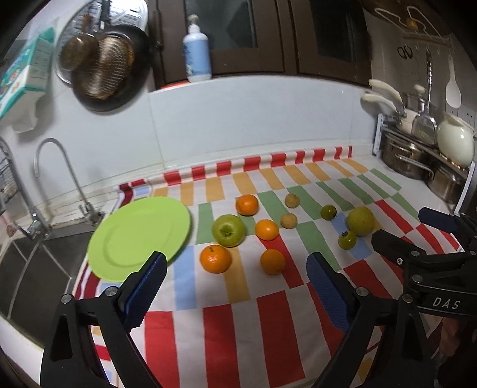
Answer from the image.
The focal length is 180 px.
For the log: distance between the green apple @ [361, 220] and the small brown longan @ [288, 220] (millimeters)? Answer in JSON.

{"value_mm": 123}

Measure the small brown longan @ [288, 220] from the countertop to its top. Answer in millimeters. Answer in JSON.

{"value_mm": 21}

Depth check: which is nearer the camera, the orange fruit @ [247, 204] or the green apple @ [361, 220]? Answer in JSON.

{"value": "green apple"}

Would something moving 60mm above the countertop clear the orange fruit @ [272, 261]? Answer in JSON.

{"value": true}

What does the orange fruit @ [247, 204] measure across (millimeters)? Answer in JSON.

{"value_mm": 41}

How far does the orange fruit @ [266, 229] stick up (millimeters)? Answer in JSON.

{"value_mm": 27}

